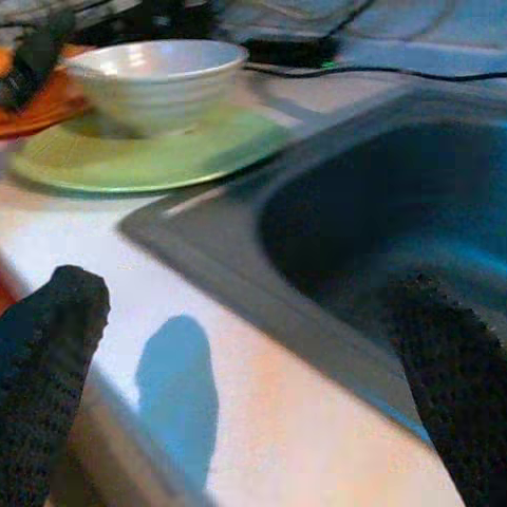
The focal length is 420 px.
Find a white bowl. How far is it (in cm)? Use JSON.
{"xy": [157, 78], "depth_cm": 32.2}
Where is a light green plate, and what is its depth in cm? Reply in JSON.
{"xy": [155, 154], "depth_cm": 35.5}
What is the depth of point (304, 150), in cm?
36.4
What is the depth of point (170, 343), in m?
0.193
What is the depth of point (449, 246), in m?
0.472
